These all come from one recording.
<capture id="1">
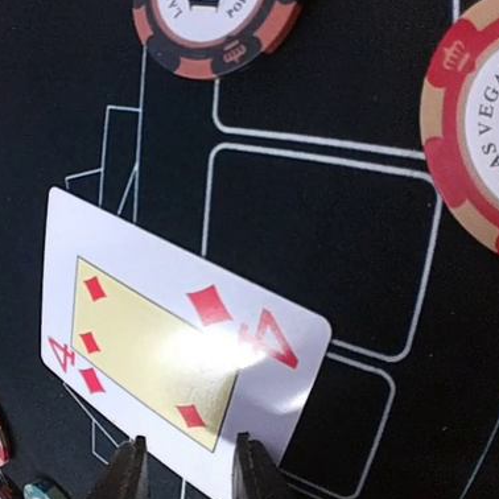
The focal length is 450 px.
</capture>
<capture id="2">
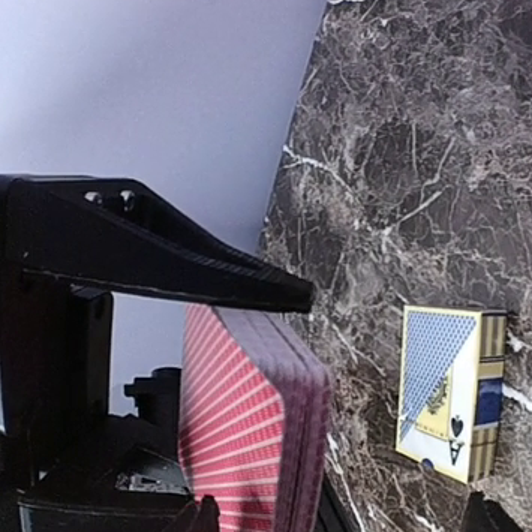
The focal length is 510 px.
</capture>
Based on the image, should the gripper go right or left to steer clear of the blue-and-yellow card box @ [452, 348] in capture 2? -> Left
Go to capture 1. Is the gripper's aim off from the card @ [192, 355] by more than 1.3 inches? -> Nope
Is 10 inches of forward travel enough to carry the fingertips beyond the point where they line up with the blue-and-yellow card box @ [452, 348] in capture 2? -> Yep
